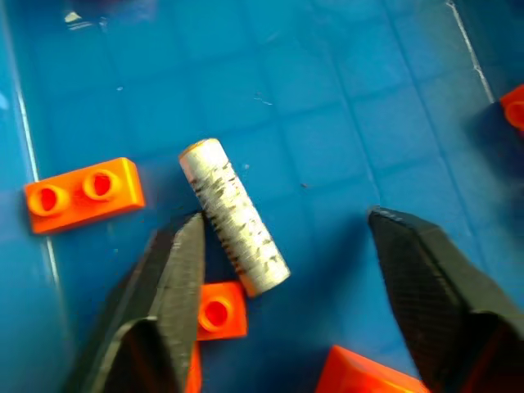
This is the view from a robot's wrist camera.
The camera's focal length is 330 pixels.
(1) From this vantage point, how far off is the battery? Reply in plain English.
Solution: Along the camera's viewing axis, the battery is 9.4 cm out.
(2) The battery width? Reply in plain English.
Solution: For the battery, the width is 1.3 cm.
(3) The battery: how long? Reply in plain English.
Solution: The overall length of the battery works out to 4.7 cm.
